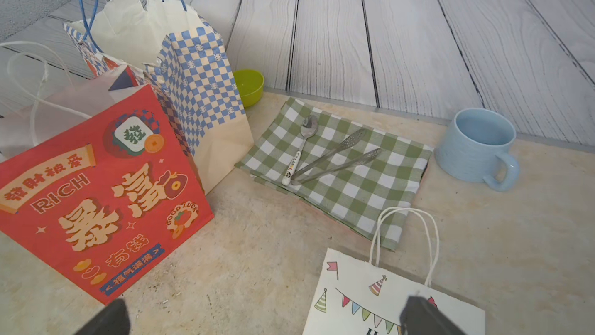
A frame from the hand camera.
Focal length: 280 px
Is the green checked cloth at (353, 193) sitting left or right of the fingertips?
right

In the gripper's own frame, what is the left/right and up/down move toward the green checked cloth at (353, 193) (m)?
0.141m to the right, 0.199m down

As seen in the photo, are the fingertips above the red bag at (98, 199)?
no

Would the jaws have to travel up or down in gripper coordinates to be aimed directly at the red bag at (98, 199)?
down

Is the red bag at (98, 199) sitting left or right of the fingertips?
left

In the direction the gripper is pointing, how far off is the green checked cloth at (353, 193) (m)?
approx. 0.335m

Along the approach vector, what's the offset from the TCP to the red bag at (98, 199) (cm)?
approx. 21.4cm

